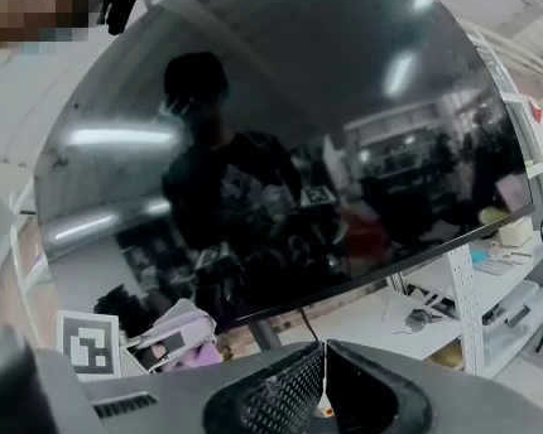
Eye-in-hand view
Which is the more faraway one, the white shelf at (471, 299) or the glossy screen at (296, 112)?
Answer: white shelf
Looking at this photo, would you say the spot at (475, 310) is nearer to the camera than the spot at (287, 188)?
Answer: No
Please report the distance between the lens and the spot at (273, 400). (in cm) Number only.
Answer: 5.7
